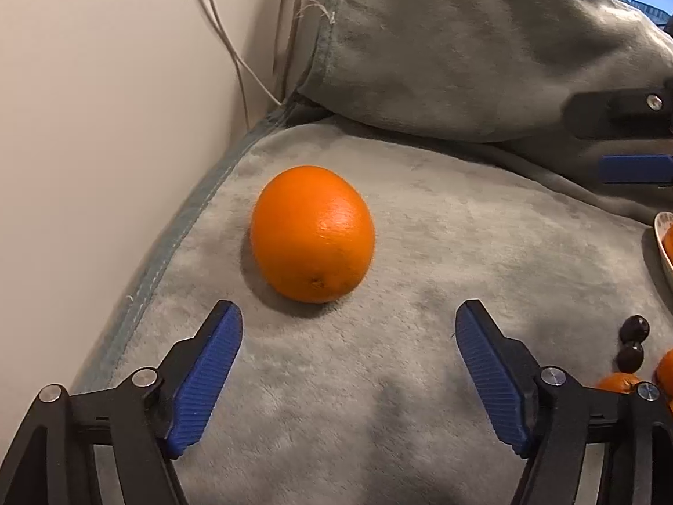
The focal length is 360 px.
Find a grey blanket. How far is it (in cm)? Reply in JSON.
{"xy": [414, 406], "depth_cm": 14.8}
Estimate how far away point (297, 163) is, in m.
0.268
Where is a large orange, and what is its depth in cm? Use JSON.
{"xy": [312, 235], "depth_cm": 15.7}
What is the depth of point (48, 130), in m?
0.089
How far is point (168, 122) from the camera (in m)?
0.176
